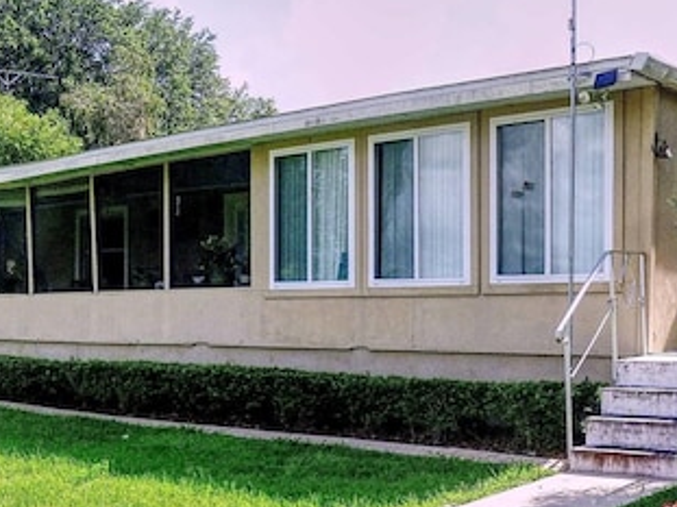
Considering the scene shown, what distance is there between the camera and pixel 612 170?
30.3 ft

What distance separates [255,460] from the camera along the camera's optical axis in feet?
27.6

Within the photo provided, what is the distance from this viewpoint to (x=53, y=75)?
43.5 m

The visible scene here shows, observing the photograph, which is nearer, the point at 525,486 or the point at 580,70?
the point at 525,486

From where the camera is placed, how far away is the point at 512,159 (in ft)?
32.5

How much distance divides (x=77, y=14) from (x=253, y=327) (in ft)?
119

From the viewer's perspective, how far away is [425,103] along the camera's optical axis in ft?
32.7

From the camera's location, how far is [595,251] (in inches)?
367

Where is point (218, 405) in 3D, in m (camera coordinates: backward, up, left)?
(-11.20, -1.80, 1.41)

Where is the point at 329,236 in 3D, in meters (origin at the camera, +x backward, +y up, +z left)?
(-11.38, 0.19, 0.10)

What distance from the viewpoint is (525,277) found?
382 inches

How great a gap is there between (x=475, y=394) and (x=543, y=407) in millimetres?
713

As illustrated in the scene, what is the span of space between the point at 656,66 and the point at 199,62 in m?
39.9

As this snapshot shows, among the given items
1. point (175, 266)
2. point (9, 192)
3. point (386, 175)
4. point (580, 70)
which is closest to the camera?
point (580, 70)

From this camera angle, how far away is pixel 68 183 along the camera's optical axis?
48.9 feet

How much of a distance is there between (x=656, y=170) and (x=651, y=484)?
3.15 m

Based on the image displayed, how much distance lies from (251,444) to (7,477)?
8.00ft

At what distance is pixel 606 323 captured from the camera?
356 inches

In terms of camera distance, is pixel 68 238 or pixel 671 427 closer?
pixel 671 427

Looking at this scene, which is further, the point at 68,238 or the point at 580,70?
the point at 68,238

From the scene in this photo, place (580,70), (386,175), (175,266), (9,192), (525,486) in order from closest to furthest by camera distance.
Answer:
(525,486) → (580,70) → (386,175) → (175,266) → (9,192)

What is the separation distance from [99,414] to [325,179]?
4.24m

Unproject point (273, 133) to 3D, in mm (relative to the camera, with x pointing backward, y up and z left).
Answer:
(-11511, 1390, 771)
